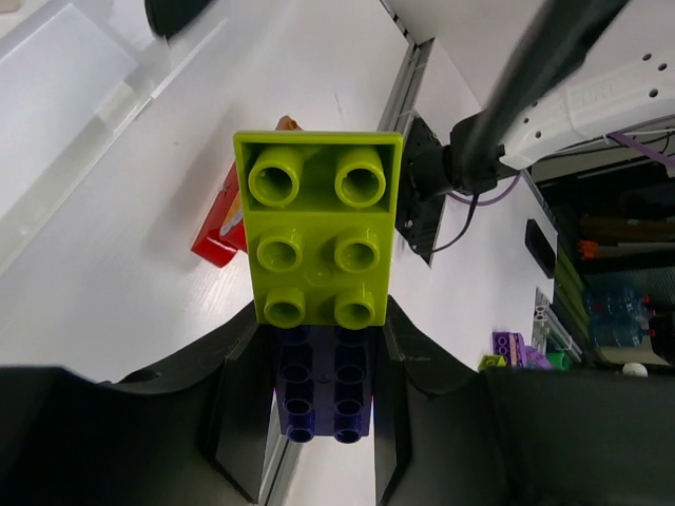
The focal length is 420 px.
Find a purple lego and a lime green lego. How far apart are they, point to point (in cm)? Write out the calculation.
Purple lego: pixel (507, 343), depth ≈ 70.6 cm
Lime green lego: pixel (320, 190), depth ≈ 9.1 cm
Difference across the image ≈ 33.7 cm
Depth difference = 70.6 - 9.1 = 61.5 cm
Distance = √(difference across the image² + depth difference²) = √(33.7² + 61.5²) = 70.1 cm
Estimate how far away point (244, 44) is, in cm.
41.9
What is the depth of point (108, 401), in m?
0.043
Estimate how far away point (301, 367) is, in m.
0.117
